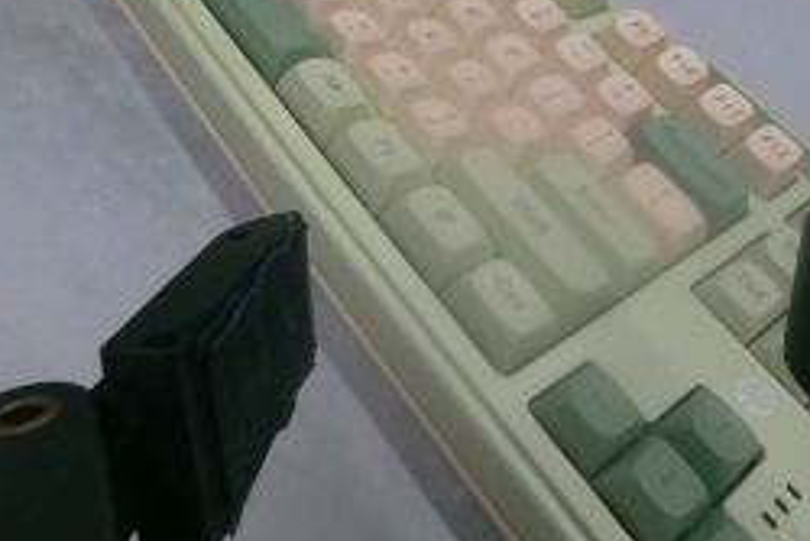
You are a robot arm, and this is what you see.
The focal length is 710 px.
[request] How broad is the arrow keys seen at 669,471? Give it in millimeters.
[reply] 16 millimeters.
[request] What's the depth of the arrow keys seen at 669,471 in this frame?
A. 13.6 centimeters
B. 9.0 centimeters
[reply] A
